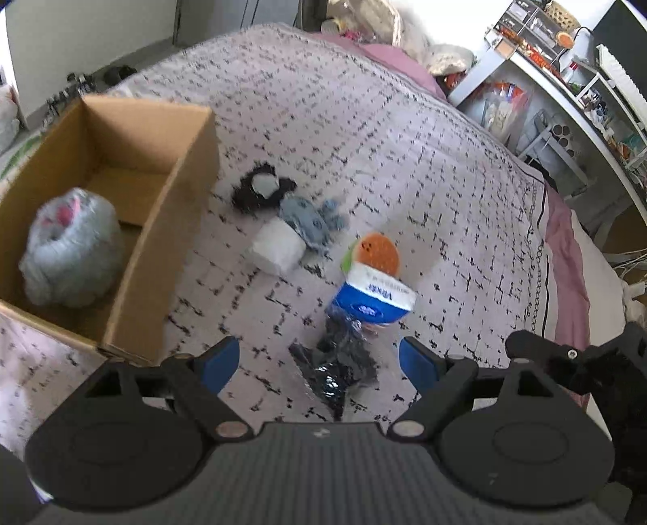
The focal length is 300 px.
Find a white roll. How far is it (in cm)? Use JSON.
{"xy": [277, 250], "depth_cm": 24.3}
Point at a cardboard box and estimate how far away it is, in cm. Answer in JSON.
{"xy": [149, 155], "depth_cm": 24.7}
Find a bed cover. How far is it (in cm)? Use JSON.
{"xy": [340, 124], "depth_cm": 39.6}
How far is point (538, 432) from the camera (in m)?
0.048
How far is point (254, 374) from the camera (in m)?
0.219
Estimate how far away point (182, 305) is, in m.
0.232
